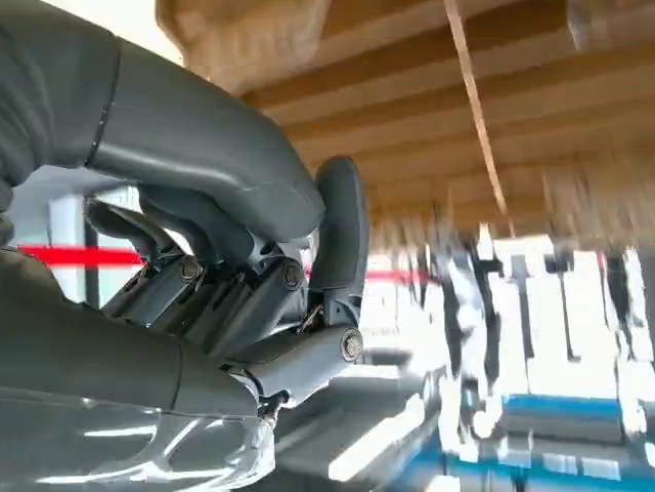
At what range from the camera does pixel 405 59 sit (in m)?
0.17

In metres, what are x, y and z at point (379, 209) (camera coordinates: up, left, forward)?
(0.021, -0.029, 0.252)

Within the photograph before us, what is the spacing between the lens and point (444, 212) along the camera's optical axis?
0.768 ft

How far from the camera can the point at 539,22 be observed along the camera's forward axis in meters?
0.16

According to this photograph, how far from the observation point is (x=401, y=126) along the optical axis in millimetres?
204

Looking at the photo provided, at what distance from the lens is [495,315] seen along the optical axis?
1923 mm

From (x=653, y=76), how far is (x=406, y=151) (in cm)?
10.1

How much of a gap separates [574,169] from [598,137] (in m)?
0.02

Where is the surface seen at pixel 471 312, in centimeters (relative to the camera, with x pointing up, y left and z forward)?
(-27.3, -59.2, 183.2)

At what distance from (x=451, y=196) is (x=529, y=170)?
0.04 metres

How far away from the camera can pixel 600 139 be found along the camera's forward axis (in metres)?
0.20

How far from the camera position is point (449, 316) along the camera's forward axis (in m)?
1.91

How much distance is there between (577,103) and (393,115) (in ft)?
0.25

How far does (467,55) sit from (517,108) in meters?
0.04

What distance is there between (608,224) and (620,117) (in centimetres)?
4.5

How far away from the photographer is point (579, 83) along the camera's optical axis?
171mm

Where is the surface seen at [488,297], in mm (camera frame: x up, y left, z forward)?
(-223, -692, 1912)

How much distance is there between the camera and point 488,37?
0.538 ft
